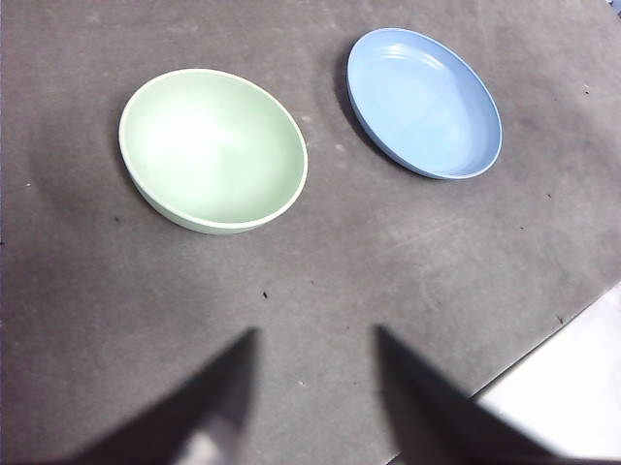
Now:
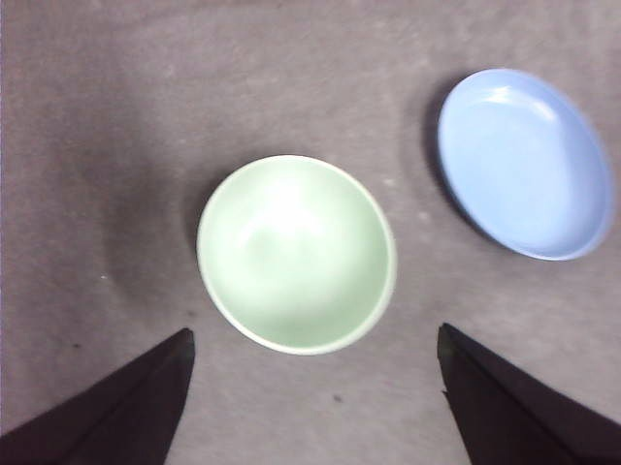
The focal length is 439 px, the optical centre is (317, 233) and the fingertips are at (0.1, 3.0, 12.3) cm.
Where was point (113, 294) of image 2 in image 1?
[37, 200]
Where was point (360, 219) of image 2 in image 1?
[277, 132]
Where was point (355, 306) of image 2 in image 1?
[275, 201]
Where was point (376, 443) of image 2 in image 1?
[304, 332]
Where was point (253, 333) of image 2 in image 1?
[177, 209]
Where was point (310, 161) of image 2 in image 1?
[229, 76]
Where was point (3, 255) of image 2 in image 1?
out of view
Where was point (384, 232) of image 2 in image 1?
[300, 139]
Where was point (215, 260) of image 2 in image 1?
[136, 143]
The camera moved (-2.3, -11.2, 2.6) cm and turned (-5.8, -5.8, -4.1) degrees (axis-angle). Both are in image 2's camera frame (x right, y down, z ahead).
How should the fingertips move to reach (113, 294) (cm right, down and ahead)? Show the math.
In image 1: (37, 200)
Lens distortion: small
Corrected for the turn = (37, 200) rotated by (5.8, 5.8, 4.1) degrees = (97, 140)
Parallax in y = 140 - 294 = -154 px
Pixels from centre = 140 - 233 = -93 px
Depth = (focal length · move down - pixels from centre · move ahead) / parallax = (439 · (-11.2) - (-93) · 2.6) / (-154) = (-4916.8 - (-241.8)) / (-154) = -4675 / (-154) = 30.4 cm
Right of the camera = (x - centre x) · depth / focal length = (113 - 317) · 30.4 / 439 = -14.1 cm
Down from the camera = (y - centre y) · depth / focal length = (294 - 233) · 30.4 / 439 = 4.2 cm
Offset = (right, down, depth) - fingertips = (-14.1, 4.2, 30.4) - (0.1, 3.0, 12.3) = (-14.2, 1.2, 18.1) cm
Between the fingers? no
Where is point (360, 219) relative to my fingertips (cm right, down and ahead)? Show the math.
In image 1: (277, 132)
Lens distortion: small
Corrected for the turn = (277, 132) rotated by (5.8, 5.8, 4.1) degrees = (330, 83)
Parallax in y = 83 - 219 = -136 px
Pixels from centre = 83 - 233 = -150 px
Depth = (focal length · move down - pixels from centre · move ahead) / parallax = (439 · (-11.2) - (-150) · 2.6) / (-136) = (-4916.8 - (-390)) / (-136) = -4526.8 / (-136) = 33.3 cm
Right of the camera = (x - centre x) · depth / focal length = (360 - 317) · 33.3 / 439 = 3.3 cm
Down from the camera = (y - centre y) · depth / focal length = (219 - 233) · 33.3 / 439 = -1.1 cm
Offset = (right, down, depth) - fingertips = (3.3, -1.1, 33.3) - (0.1, 3.0, 12.3) = (3.2, -4.1, 21.0) cm
Between the fingers? no
